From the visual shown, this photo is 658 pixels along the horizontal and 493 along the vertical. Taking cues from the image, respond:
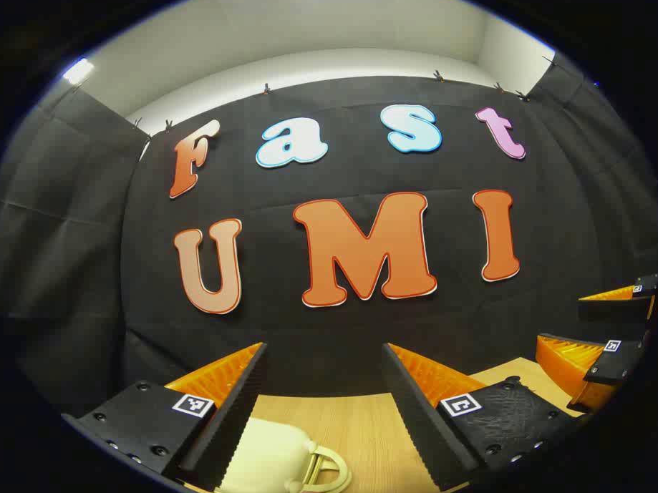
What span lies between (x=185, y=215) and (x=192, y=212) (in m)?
0.041

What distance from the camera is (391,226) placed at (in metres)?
0.667

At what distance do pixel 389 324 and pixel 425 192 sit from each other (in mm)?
492

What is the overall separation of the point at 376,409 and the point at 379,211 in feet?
2.350

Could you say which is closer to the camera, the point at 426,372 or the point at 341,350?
the point at 426,372

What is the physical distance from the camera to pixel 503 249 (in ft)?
1.862

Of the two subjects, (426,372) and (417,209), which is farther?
(417,209)

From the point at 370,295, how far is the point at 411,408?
1.950 feet

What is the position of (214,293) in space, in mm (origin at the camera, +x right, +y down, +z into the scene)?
(-378, 173, 676)

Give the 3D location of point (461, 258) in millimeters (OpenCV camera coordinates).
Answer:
(411, 40, 626)

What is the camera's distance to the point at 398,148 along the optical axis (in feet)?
2.279

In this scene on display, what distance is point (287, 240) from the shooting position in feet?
2.215

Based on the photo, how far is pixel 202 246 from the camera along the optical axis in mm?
698

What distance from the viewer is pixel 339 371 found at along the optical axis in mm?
649

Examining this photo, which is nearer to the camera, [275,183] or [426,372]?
[426,372]

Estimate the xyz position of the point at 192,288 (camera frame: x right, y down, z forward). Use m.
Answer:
(-0.473, 0.164, 0.680)

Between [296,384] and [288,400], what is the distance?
9.7 cm

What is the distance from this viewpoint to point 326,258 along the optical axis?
2.164 feet

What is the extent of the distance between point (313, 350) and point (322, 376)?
0.392 ft

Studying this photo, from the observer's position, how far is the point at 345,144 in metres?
0.700

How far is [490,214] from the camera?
59.8cm
